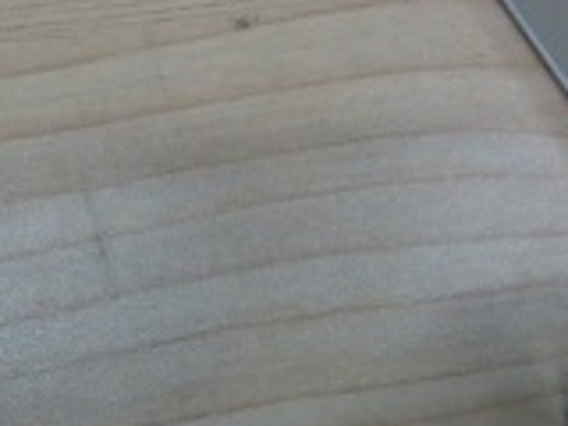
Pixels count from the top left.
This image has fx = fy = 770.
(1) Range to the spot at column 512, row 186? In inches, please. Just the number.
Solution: 4.7
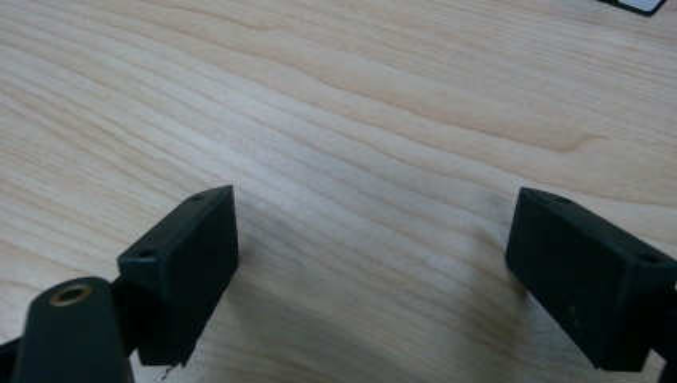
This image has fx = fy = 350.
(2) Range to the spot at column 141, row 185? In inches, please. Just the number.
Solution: 4.5
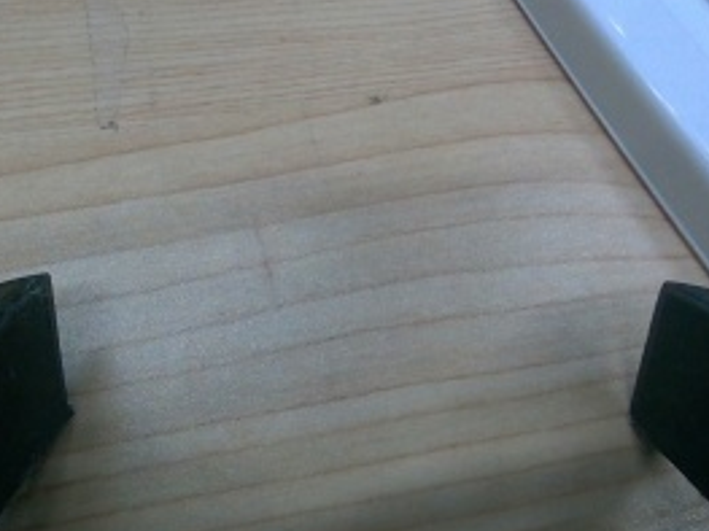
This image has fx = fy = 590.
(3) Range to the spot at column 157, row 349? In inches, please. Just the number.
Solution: 3.8
